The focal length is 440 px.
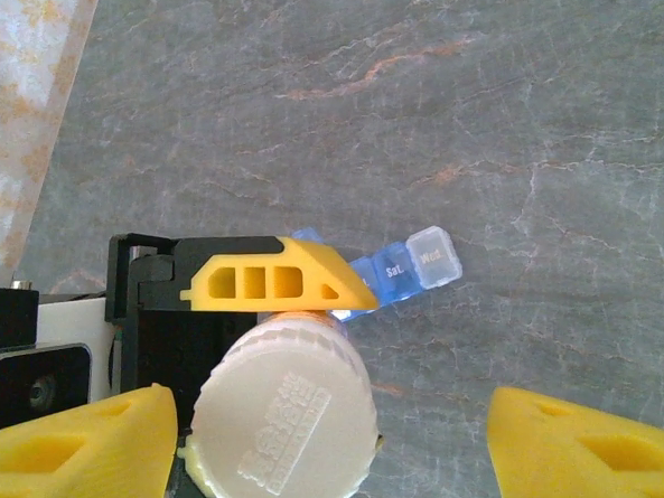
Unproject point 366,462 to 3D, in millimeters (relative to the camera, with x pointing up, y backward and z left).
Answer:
(-46, -95, -8)

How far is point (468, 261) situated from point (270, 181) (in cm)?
19.6

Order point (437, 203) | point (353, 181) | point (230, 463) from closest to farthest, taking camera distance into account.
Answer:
point (230, 463) < point (437, 203) < point (353, 181)

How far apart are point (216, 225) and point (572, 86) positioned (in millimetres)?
326

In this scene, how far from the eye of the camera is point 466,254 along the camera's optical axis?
318 millimetres

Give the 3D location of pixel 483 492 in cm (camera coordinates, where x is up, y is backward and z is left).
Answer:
(-16.6, -29.8, -10.3)

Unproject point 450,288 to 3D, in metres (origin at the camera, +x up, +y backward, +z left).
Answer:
(-0.029, -0.321, -0.087)

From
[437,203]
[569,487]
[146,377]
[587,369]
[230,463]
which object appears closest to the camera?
[569,487]

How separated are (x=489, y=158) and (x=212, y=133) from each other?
0.281 m

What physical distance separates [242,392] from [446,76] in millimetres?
312

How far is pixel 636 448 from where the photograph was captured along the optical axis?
7.0 centimetres

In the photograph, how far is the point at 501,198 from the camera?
1.016 feet

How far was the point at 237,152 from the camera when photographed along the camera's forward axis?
1.422 feet

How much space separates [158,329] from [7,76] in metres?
0.642

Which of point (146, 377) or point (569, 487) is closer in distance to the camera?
point (569, 487)

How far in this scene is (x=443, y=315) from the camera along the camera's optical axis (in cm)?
32.2

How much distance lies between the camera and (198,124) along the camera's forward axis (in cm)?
46.5

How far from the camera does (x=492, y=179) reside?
0.313 metres

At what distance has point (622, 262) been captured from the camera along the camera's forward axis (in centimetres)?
27.1

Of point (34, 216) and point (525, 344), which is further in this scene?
point (34, 216)

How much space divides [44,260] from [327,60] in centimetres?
47.0

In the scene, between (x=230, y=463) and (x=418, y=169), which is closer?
(x=230, y=463)

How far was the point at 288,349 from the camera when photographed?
3.78 inches
